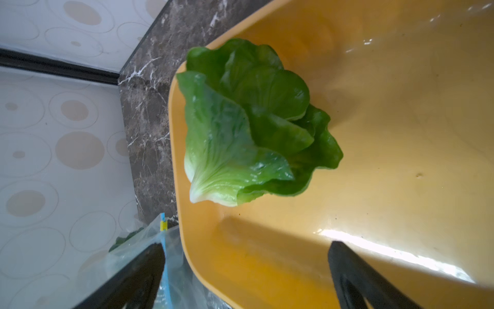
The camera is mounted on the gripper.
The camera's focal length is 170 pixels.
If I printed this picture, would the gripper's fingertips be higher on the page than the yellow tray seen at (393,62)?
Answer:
No.
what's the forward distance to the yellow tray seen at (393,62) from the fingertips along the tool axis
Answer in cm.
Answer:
About 9.0 centimetres.
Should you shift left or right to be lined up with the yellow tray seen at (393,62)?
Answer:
Right.
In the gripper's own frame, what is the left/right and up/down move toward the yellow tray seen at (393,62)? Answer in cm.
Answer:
Right 11.5 centimetres; up 8.7 centimetres.
